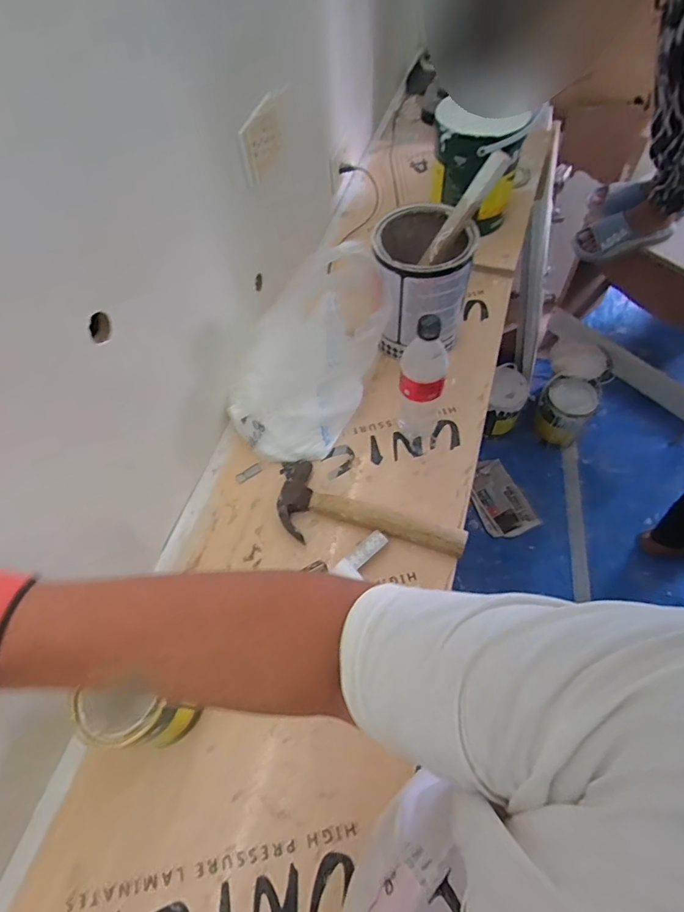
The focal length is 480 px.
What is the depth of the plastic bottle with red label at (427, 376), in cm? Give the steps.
Endpoints: (438, 317), (410, 447)
Actual span ≈ 19.3 cm
Span in the image = √((438 - 410)² + (447 - 317)²) = 133 px
Depth = focal length × actual span / span in the image = 480 × 19.3 / 133 = 69.7 cm
